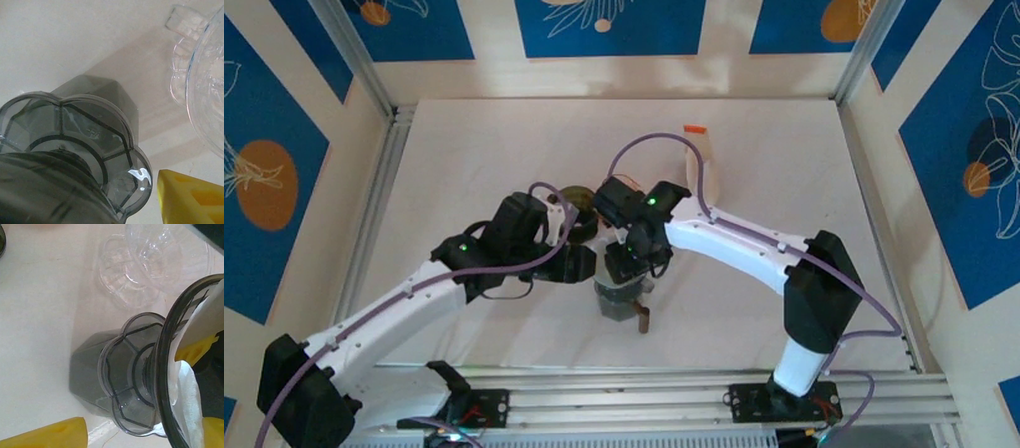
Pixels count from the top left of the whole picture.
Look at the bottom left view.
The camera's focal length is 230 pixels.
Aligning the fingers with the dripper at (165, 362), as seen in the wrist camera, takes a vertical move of 2.8 cm up.
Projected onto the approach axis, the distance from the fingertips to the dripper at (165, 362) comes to 0.6 cm.
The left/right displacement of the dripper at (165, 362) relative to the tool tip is 0.8 cm right.
